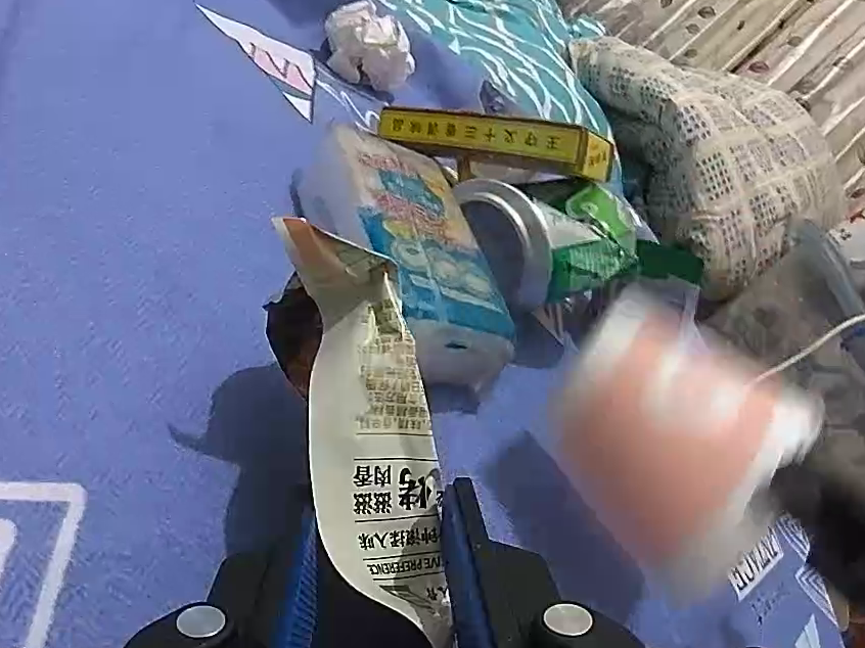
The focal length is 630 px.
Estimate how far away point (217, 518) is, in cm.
14.2
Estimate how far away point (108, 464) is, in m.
0.130
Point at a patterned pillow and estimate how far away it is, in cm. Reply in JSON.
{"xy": [718, 158], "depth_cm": 71.4}
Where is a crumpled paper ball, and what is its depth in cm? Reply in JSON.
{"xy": [366, 45], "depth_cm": 36.4}
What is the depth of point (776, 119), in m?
0.854
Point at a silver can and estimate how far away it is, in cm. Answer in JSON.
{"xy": [518, 231], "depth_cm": 25.3}
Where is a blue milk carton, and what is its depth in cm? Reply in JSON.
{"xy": [421, 250], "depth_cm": 21.1}
